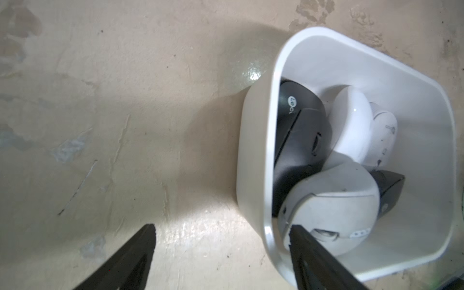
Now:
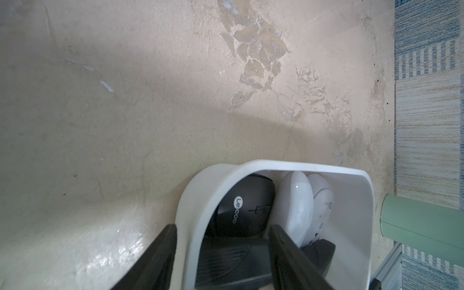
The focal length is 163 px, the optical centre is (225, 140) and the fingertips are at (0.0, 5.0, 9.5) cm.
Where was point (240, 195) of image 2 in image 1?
[293, 96]
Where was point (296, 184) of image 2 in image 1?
[353, 98]
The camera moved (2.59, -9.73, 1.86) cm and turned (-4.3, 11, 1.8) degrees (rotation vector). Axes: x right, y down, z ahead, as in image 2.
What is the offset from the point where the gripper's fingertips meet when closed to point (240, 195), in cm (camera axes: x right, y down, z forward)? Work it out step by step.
In image 1: (293, 96)
Lens distortion: small
With the camera's turn undone = (293, 96) rotated by (4.3, -11, -1.8) degrees = (258, 84)
Disparity in y = 84 - 195 = -111 px
Pixels from centre = 84 - 140 = -56 px
Depth = (focal length * move down - pixels from centre * move ahead) / disparity = (163 * (-9.73) - (-56) * 1.86) / (-111) = (-1585.99 - (-104.16)) / (-111) = -1481.83 / (-111) = 13.3 cm
Right of the camera ≈ 1.2 cm
Down from the camera ≈ 4.2 cm
From the fingertips = (right, down, depth) - fingertips = (1.2, 4.2, 13.3) - (0.0, 5.0, 9.5) = (1.2, -0.8, 3.8) cm
Is that point where the fingertips would close? no
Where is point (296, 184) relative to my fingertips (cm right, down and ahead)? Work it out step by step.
In image 1: (353, 98)
Lens distortion: small
With the camera's turn undone = (353, 98) rotated by (4.3, -11, -1.8) degrees = (309, 87)
Disparity in y = 87 - 184 = -97 px
Pixels from centre = 87 - 140 = -53 px
Depth = (focal length * move down - pixels from centre * move ahead) / disparity = (163 * (-9.73) - (-53) * 1.86) / (-97) = (-1585.99 - (-98.58)) / (-97) = -1487.41 / (-97) = 15.3 cm
Right of the camera ≈ 6.8 cm
Down from the camera ≈ 3.9 cm
From the fingertips = (right, down, depth) - fingertips = (6.8, 3.9, 15.3) - (0.0, 5.0, 9.5) = (6.8, -1.1, 5.8) cm
Is that point where the fingertips would close? no
